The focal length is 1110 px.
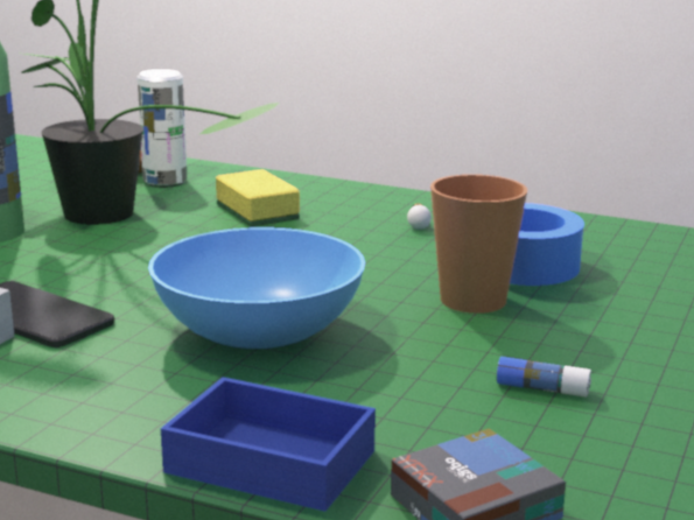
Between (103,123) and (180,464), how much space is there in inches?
24.19

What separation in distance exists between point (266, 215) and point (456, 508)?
0.62 m

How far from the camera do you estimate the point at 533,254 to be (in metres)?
1.04

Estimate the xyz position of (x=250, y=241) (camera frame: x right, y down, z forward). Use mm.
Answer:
(-88, -16, 1014)

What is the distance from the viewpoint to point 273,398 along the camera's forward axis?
77.7 cm

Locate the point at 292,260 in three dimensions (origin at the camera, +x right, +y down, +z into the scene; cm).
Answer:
(-5.0, 0.1, 101.0)

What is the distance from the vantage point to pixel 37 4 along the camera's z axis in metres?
1.14

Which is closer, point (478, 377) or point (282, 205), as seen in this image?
point (478, 377)

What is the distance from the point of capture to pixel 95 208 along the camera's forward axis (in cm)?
120.4

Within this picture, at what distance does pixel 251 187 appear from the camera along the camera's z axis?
1234 mm

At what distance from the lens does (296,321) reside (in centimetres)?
86.9

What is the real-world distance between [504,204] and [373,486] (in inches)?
12.67

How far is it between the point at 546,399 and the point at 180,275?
1.115ft

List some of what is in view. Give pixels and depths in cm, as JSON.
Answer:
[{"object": "tray", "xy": [272, 430], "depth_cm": 78.2}, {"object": "battery", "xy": [544, 377], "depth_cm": 83.6}, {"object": "cup", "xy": [476, 238], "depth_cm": 95.7}]

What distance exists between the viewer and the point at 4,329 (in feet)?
3.04

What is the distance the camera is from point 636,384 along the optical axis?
85.8cm

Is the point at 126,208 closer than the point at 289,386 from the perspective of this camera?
No
